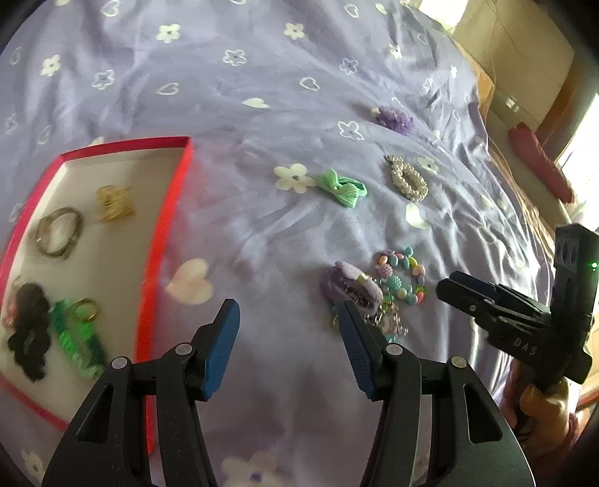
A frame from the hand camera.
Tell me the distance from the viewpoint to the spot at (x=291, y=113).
28.9 cm
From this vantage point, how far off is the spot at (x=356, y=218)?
22.1 cm
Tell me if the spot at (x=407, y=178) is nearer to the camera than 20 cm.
No
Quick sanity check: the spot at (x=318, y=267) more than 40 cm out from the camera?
No
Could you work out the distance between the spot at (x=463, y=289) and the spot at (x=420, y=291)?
5.2 cm
